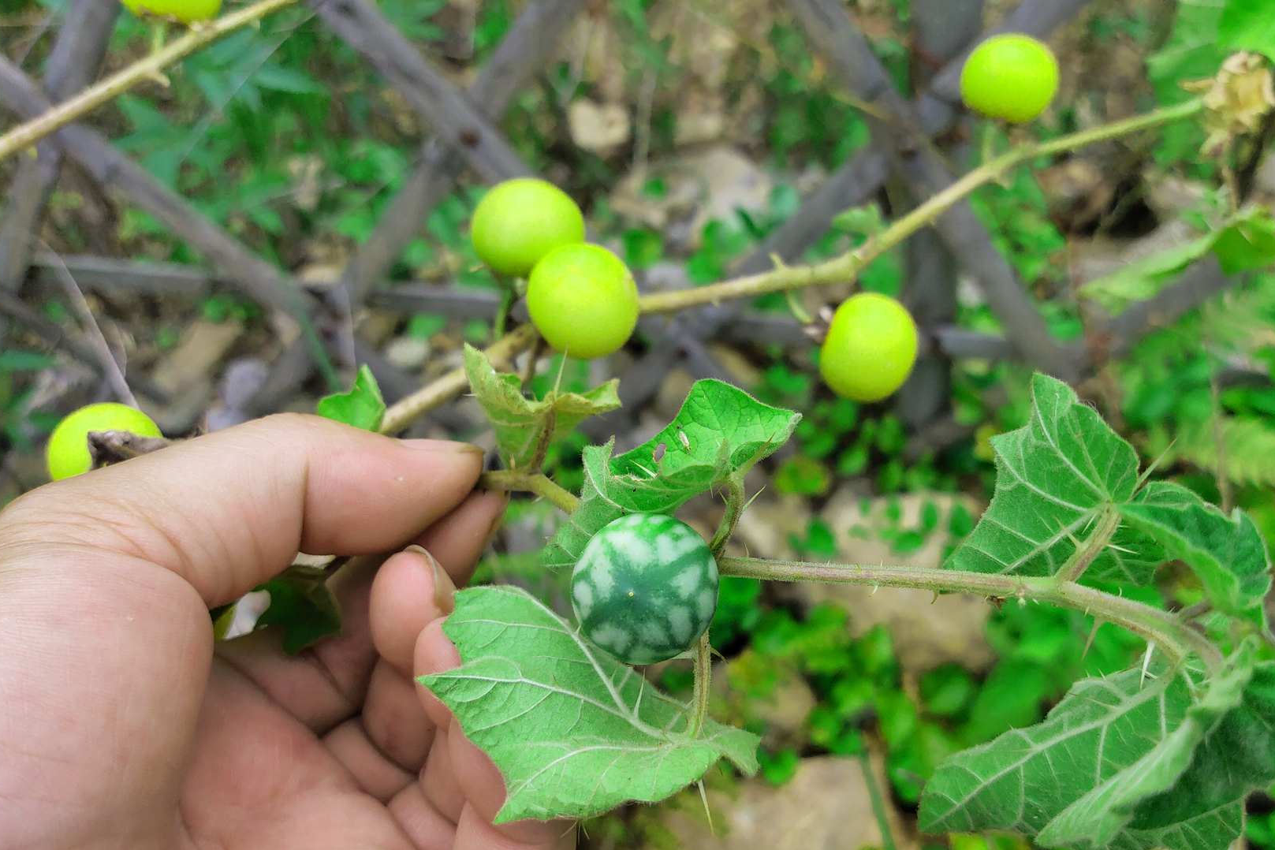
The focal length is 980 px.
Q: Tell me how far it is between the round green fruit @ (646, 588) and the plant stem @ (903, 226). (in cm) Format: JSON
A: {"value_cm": 12.1}
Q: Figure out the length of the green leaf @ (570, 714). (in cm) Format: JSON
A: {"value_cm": 5.7}
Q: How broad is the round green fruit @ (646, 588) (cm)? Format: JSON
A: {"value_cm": 2.2}
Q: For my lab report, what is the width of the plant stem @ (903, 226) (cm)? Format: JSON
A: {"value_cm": 0.4}
